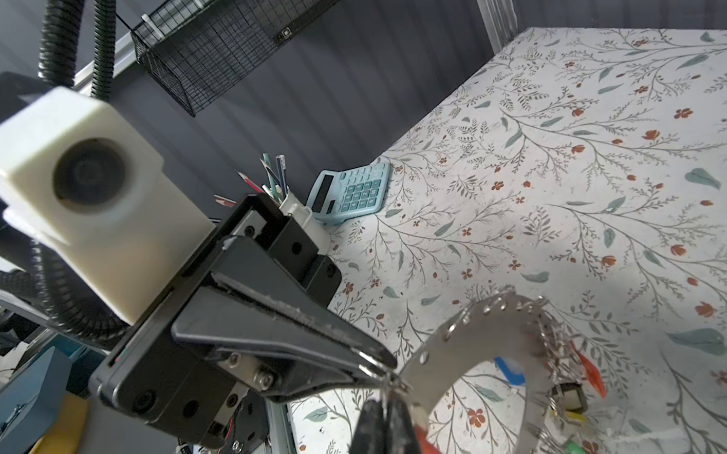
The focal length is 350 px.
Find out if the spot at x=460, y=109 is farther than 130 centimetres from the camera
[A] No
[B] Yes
[A] No

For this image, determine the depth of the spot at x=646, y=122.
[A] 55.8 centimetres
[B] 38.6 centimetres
[B] 38.6 centimetres

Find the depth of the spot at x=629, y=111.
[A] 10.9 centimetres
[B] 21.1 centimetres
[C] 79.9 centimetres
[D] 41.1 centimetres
[D] 41.1 centimetres

